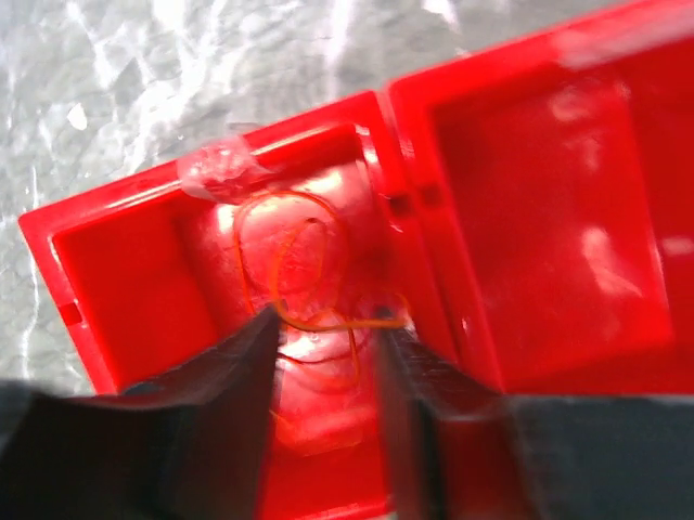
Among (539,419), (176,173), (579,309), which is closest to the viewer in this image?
(539,419)

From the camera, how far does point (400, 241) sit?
12.9 cm

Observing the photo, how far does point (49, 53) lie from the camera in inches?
7.78

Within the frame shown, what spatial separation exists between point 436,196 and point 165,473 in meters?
0.10

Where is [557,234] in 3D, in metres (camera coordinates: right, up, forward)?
(0.100, 0.013, 0.199)

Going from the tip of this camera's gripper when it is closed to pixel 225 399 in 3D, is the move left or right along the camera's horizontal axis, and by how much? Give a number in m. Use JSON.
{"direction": "left", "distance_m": 0.019}

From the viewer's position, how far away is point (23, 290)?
0.726ft

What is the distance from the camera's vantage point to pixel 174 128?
20.1 cm

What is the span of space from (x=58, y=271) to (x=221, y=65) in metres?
0.12

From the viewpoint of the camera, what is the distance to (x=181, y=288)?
18.7cm

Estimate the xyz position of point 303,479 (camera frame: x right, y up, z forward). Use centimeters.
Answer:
(-2.1, -10.9, 21.3)

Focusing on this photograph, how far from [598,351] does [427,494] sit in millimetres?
177

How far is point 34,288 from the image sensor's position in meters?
0.22

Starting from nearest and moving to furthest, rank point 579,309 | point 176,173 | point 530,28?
point 176,173 < point 530,28 < point 579,309

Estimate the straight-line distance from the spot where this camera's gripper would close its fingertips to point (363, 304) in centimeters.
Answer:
6.4

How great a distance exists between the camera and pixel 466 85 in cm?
11.8

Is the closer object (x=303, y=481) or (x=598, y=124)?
(x=598, y=124)

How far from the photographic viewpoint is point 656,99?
0.576ft

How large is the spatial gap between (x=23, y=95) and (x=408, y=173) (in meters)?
0.20

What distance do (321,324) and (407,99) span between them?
126 mm

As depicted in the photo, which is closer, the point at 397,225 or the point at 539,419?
the point at 539,419

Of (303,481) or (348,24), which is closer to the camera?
(348,24)

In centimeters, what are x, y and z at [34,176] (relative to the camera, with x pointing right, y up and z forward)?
(-15.5, 4.3, 20.9)

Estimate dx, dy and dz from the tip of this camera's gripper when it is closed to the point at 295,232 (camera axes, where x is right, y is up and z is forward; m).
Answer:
(-0.018, 0.032, 0.056)

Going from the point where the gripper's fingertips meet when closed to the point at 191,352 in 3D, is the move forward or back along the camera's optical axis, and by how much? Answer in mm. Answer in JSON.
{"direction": "forward", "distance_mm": 32}

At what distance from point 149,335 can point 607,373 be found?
0.21 metres

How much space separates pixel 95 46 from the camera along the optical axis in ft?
0.64
